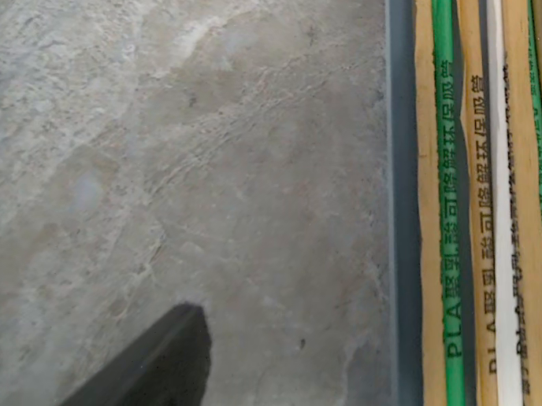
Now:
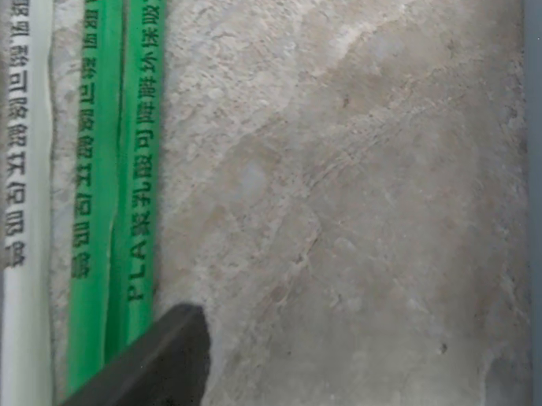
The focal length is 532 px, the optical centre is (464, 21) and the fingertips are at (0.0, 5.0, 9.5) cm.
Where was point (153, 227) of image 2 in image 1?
out of view
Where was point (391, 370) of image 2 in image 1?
[244, 372]
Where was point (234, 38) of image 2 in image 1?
[65, 46]
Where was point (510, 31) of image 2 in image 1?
[376, 12]
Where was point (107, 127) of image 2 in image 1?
out of view
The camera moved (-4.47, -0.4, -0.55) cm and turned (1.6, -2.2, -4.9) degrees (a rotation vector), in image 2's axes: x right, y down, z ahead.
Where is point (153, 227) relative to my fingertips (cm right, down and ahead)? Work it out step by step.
Match in image 1: out of view, so can't triangulate
Depth ≈ 15.5 cm
Right of the camera ≈ -9.1 cm
Down from the camera ≈ 5.6 cm
From the fingertips = (right, down, depth) − fingertips = (-9.1, 5.6, 15.5) − (0.0, 5.0, 9.5) = (-9.1, 0.6, 6.0) cm
Between the fingers? no
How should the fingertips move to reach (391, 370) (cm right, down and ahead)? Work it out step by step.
Match in image 1: (244, 372)
Lens distortion: small
Corrected for the turn = (244, 372) rotated by (-1.6, 2.2, 4.9) degrees = (234, 368)
Shift in x = 234 − 391 = -157 px
Pixels from centre = 234 − 464 = -230 px
Depth = (focal length × move right − pixels from centre × move ahead) ÷ shift = (532 × (-4.47) − (-230) × (-0.55)) ÷ (-157) = (-2378.04 − 126.5) ÷ (-157) = -2504.54 ÷ (-157) = 16.0 cm
Right of the camera ≈ -2.2 cm
Down from the camera ≈ 9.9 cm
From the fingertips = (right, down, depth) − fingertips = (-2.2, 9.9, 16.0) − (0.0, 5.0, 9.5) = (-2.2, 4.9, 6.5) cm
Between the fingers? no
